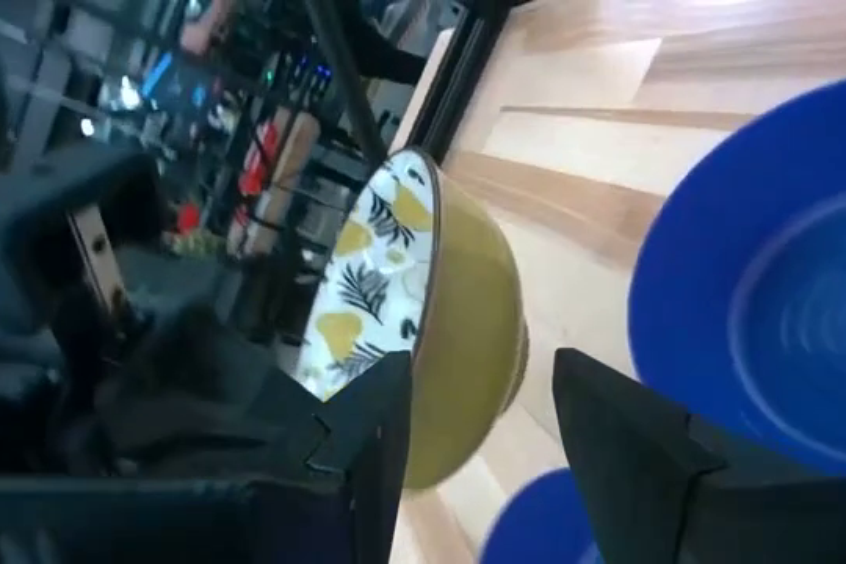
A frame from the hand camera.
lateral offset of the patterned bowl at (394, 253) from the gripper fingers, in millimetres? Left by 30 mm.
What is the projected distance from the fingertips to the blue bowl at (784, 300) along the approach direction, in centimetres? 7.7 cm.
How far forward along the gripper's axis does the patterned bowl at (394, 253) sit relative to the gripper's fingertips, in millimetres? 107 mm.
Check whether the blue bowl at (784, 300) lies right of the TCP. Yes.
